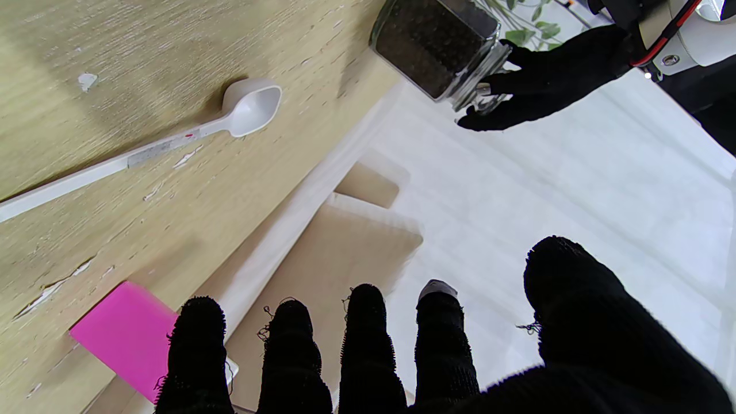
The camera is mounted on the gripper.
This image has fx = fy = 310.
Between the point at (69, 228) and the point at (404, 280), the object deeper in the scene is the point at (404, 280).
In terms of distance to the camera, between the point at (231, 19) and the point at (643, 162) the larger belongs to the point at (643, 162).
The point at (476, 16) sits 0.33 metres from the camera.
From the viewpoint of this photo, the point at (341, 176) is 0.68 metres away.
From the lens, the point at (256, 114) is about 0.23 metres away.
